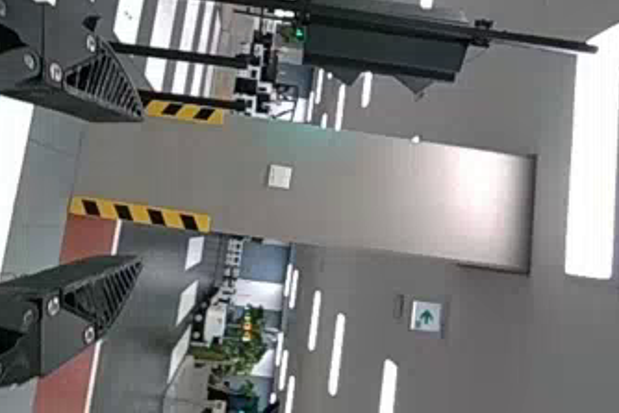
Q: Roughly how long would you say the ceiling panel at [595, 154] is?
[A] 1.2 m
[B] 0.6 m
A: [A] 1.2 m
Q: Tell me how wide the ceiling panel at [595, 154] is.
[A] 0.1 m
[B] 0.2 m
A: [B] 0.2 m
